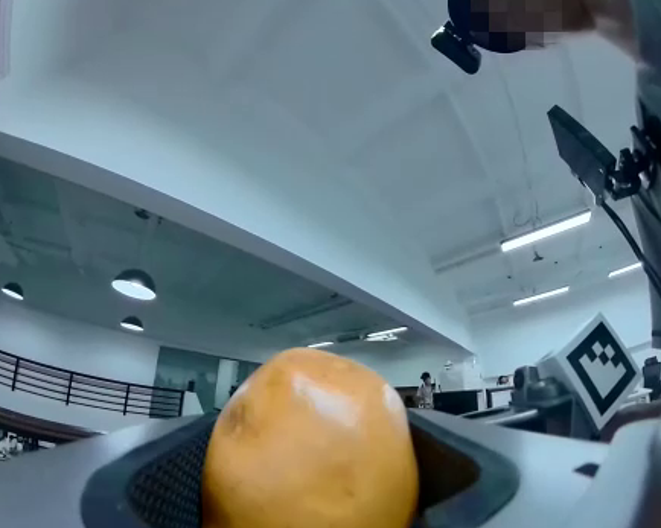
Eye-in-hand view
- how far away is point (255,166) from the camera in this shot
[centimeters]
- Roughly 166.2 cm
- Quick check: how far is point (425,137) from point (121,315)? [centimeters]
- Roughly 666.1 cm
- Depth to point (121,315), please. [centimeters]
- Roughly 400.1 cm
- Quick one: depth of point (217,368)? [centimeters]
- Roughly 546.2 cm
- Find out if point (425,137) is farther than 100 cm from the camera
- Yes
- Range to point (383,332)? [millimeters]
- Roughly 5942 mm
